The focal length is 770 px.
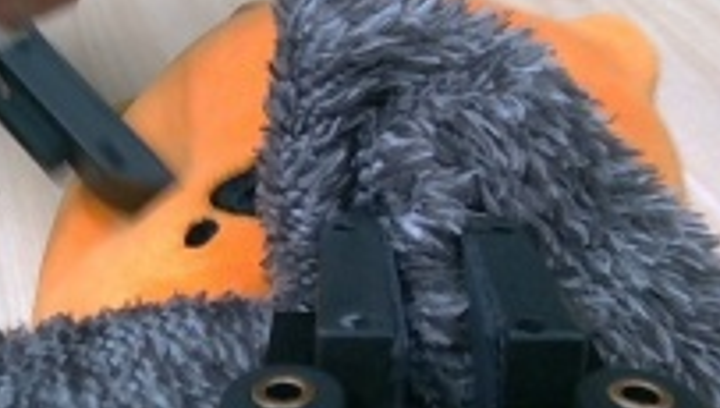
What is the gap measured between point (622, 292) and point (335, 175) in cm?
4.0

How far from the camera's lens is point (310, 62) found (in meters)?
0.106

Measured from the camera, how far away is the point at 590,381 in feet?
0.234

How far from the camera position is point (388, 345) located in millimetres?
72

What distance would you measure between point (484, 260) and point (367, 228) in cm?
1.5

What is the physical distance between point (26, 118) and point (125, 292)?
1.70 inches

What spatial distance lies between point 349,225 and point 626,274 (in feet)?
0.122

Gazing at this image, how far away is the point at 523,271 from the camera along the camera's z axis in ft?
0.275

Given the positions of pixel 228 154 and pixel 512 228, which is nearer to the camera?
pixel 512 228

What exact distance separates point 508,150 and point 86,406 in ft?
0.192

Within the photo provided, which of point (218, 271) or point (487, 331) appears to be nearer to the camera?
point (487, 331)

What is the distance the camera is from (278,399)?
0.068 metres

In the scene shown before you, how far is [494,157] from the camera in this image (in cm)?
9.8

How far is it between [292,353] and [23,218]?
20.0 cm

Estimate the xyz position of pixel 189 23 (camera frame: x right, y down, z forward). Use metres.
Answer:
(-0.070, -0.074, 0.316)

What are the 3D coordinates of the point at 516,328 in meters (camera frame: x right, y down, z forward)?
(0.015, 0.012, 0.073)

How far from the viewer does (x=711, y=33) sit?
10.82 inches

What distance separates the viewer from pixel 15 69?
132 millimetres

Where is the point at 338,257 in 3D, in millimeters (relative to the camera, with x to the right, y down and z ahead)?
(-2, 6, 87)

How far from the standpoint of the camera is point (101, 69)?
0.302m
